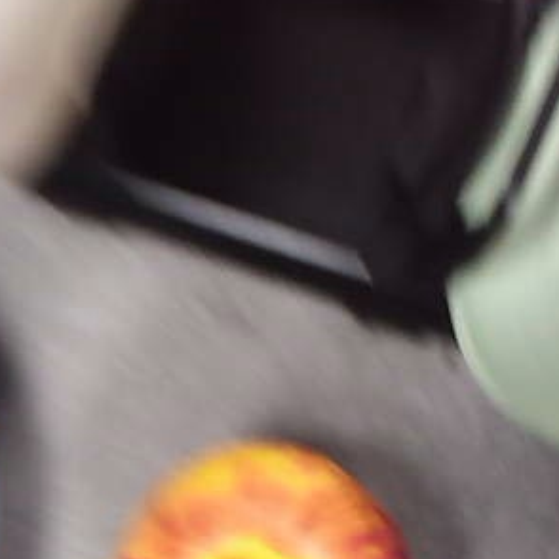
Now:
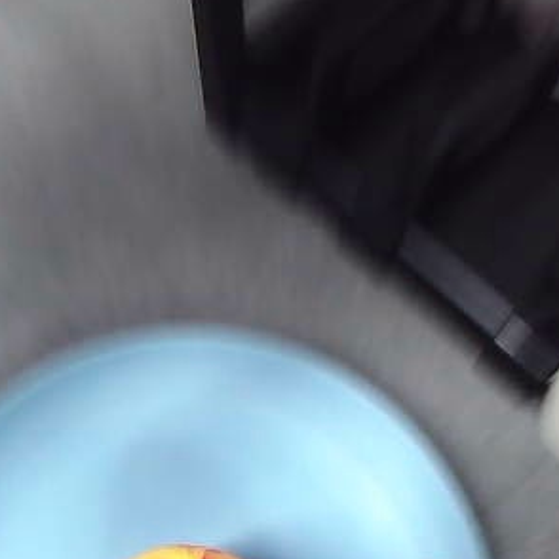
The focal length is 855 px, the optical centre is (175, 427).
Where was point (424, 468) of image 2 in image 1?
out of view
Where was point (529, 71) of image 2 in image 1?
out of view
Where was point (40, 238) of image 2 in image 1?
out of view
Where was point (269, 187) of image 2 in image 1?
out of view
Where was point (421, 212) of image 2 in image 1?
out of view
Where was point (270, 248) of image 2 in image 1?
out of view
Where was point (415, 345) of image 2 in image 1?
out of view
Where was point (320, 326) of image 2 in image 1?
out of view
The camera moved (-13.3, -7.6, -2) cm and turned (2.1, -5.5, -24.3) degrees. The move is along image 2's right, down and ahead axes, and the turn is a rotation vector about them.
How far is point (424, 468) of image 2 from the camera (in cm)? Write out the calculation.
Match in image 1: out of view, so can't triangulate
Estimated depth ≈ 28.9 cm
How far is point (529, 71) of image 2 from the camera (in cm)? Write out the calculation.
Match in image 1: out of view, so can't triangulate
Estimated depth ≈ 32.4 cm
